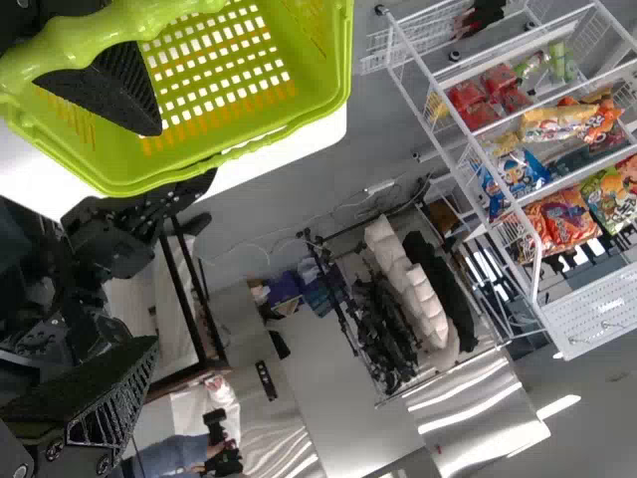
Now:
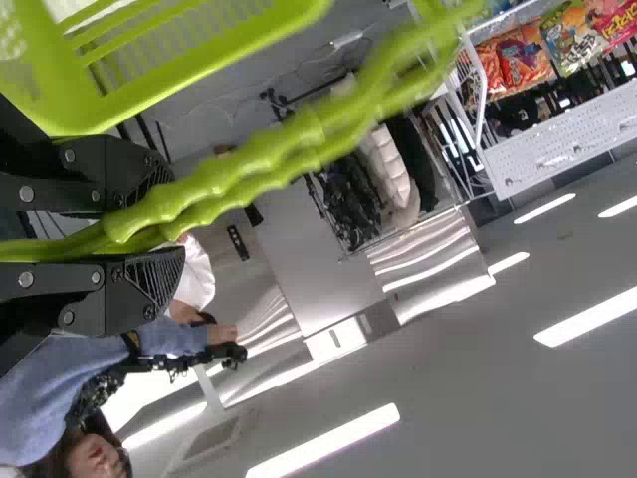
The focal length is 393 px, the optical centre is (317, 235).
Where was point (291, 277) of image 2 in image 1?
[317, 418]
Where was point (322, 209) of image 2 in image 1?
[356, 347]
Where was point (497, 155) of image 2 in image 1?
[555, 312]
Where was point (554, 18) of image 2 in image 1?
[593, 184]
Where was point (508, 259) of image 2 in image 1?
[557, 402]
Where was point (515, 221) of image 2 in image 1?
[554, 356]
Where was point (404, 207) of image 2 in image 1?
[442, 348]
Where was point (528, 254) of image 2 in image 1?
[579, 397]
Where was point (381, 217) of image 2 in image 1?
[418, 357]
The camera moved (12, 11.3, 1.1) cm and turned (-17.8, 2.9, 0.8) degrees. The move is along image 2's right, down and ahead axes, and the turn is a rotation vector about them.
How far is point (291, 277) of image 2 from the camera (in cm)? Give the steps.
Match in image 1: (317, 418)
Lens distortion: small
With the camera's turn undone = (317, 418) rotated by (17.8, -2.9, -0.8) degrees = (299, 285)
Disparity in x = 299 - 291 = 8 px, too small to triangulate
Depth: about 515.1 cm
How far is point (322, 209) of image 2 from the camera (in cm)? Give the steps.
Match in image 1: (356, 347)
Lens distortion: small
With the camera's turn undone = (356, 347) rotated by (17.8, -2.9, -0.8) degrees = (335, 221)
Disparity in x = 335 - 322 = 13 px
Pixels from centre = 335 - 317 = 18 px
Depth = (focal length * move right - pixels from centre * move ahead) / disparity = (393 * 12 - 18 * 1.1) / 13 = (4716 - 19.8) / 13 = 4696.2 / 13 = 361.2 cm
